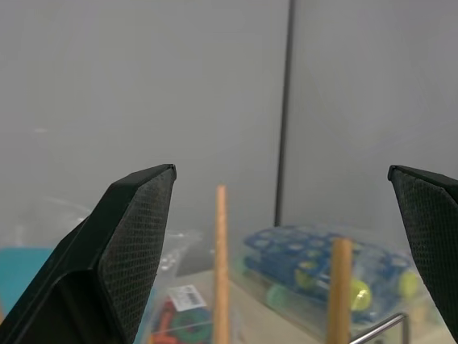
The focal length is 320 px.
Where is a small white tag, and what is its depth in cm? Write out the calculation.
Location: (185, 297)
Edges: (171, 300), (201, 295)
Size in the image = √((201 − 171)² + (300 − 295)²) = 30 px
Actual size ≈ 3.9 cm
Depth = focal length × actual size / size in the image = 320 × 3.9 / 30 = 41.6 cm
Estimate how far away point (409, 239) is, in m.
0.094
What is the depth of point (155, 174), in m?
0.090
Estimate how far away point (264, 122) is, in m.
0.821
